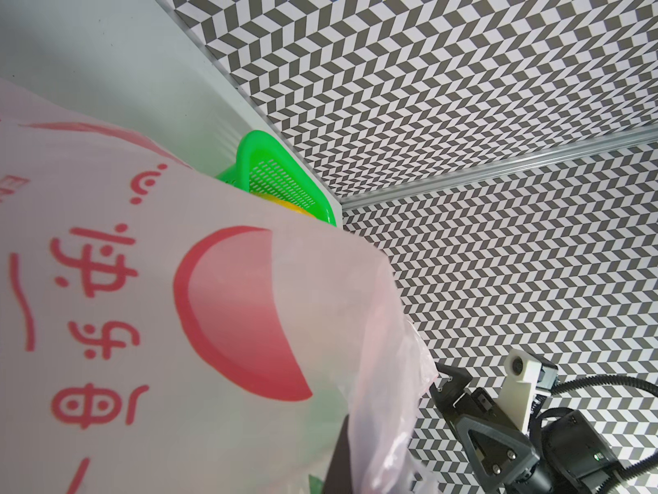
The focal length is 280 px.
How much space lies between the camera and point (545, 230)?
70.0cm

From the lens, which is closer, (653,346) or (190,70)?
(190,70)

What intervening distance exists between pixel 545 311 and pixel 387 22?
694mm

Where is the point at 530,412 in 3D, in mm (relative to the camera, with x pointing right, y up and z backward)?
(236, -181, -294)

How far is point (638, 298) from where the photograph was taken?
0.590 m

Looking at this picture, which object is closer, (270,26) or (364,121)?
(270,26)

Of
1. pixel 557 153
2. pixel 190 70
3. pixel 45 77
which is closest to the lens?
pixel 45 77

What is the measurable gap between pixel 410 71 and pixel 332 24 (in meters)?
0.156

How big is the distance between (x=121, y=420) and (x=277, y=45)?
1.649ft

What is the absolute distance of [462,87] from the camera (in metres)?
0.536

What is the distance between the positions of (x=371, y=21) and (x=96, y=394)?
0.509 meters

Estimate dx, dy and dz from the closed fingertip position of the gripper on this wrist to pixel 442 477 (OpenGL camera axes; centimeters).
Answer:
(28.9, -51.1, -57.6)

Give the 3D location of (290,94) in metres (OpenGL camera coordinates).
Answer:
(-0.067, 0.263, -0.547)

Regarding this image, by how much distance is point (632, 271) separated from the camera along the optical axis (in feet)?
1.986

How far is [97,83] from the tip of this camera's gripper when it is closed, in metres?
0.369

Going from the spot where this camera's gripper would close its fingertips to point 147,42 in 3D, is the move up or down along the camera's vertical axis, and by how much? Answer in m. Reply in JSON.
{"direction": "up", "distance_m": 0.279}

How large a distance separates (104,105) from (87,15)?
0.080 meters

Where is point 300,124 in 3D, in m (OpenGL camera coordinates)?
(-0.055, 0.240, -0.617)

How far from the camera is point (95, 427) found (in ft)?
0.350

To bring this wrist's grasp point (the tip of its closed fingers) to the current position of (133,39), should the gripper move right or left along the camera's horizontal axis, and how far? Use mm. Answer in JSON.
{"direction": "left", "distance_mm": 221}

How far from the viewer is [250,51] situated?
0.475 meters

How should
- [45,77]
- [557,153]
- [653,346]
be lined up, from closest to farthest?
[45,77], [653,346], [557,153]

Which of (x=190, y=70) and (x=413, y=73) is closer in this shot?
(x=190, y=70)

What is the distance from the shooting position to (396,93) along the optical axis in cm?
54.9

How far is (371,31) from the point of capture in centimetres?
44.6

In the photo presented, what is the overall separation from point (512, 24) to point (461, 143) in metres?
0.272

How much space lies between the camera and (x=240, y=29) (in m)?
0.445
